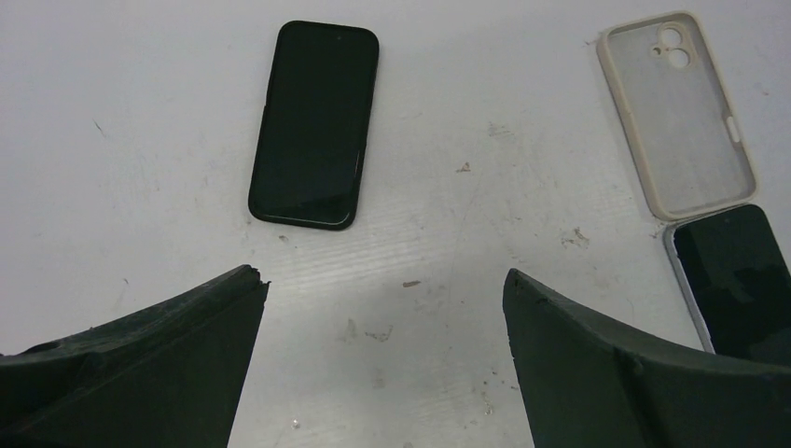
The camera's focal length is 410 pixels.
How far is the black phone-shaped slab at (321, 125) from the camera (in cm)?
29.5
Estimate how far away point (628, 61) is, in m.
0.305
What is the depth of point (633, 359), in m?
0.068
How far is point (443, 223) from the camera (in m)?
0.291
